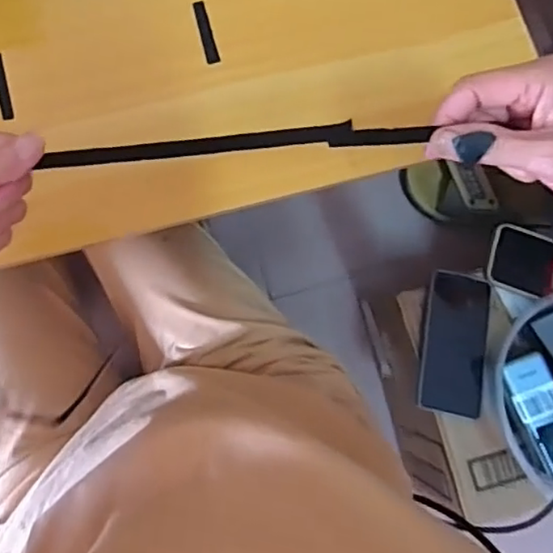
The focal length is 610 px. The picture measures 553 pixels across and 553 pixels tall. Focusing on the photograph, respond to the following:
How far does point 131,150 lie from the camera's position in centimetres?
29.2

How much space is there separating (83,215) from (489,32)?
0.35 m

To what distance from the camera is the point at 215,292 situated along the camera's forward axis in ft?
1.71

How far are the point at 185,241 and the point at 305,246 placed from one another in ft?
1.45

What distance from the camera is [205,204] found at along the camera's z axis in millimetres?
467

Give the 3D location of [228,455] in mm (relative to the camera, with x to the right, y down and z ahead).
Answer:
(-28, 93, 350)

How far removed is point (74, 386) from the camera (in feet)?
1.76

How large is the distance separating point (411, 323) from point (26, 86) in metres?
0.54

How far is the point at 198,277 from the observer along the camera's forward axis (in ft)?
1.71

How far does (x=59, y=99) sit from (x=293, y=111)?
184 millimetres

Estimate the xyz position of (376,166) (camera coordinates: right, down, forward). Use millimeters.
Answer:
(74, -86, 465)

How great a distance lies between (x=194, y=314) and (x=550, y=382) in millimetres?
448

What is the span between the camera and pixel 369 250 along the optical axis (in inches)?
39.02

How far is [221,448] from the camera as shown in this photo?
35.6 cm

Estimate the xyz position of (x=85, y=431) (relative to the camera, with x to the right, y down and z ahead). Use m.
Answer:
(-0.147, 0.114, 0.475)

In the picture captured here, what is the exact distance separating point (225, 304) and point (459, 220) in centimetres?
56.8

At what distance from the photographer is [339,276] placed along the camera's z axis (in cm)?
97.1

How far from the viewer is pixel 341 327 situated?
0.97m
